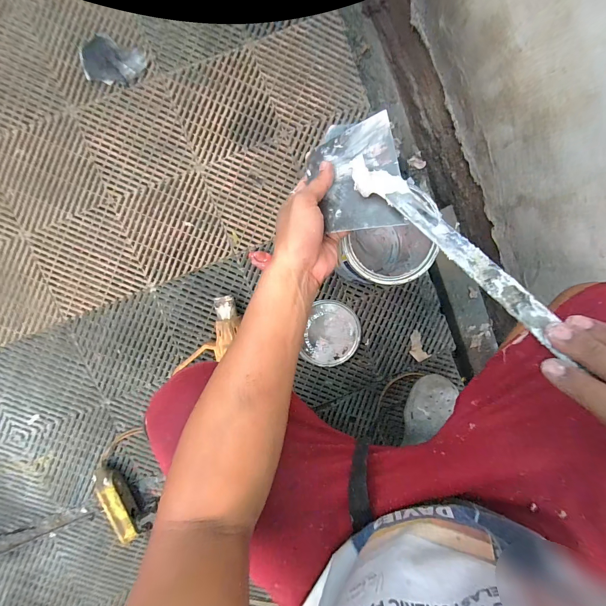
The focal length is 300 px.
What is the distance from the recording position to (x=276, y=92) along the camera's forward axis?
65.2cm

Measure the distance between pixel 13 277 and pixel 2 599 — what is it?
0.750 metres

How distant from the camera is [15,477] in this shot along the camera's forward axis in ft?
2.221

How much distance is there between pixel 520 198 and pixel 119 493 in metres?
1.040

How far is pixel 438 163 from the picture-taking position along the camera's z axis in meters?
0.839

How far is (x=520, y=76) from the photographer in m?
0.500

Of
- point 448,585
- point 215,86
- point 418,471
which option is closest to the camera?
point 448,585

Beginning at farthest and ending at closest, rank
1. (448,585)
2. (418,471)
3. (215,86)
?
(215,86)
(418,471)
(448,585)

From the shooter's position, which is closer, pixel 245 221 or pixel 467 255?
pixel 467 255

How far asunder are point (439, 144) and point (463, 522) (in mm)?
846

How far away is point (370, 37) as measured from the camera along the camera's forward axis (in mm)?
845

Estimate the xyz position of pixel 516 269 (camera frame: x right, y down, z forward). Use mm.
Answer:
(484, -77, 678)

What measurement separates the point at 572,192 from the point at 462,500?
510 millimetres

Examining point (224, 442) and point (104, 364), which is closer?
point (224, 442)

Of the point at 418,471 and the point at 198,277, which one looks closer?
the point at 418,471

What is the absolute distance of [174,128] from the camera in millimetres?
650

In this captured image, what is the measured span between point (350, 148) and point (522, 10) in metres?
0.407

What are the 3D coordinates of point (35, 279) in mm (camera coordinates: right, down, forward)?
(-585, -52, 656)

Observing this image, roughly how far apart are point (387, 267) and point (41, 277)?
76.8 cm

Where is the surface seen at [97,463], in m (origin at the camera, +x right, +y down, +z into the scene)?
(-0.472, 0.370, 0.689)

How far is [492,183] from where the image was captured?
65.4 centimetres

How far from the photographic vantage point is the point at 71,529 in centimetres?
69.5

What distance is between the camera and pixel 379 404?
725 millimetres
